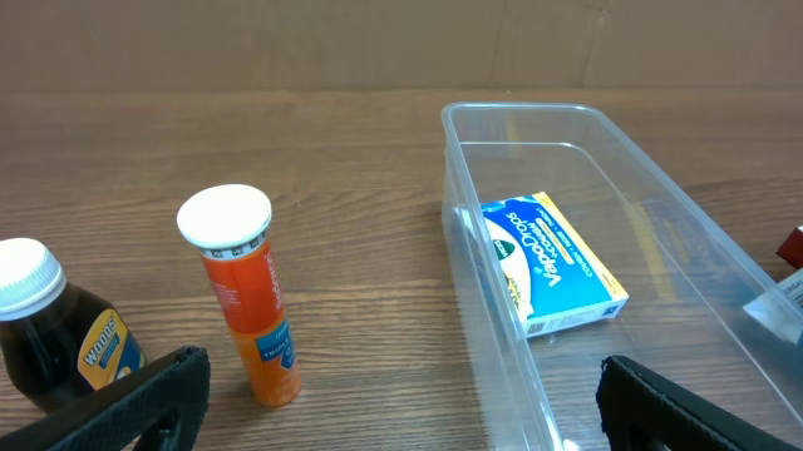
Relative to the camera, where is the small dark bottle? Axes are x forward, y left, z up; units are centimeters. [17.9, 14.7, -5.4]
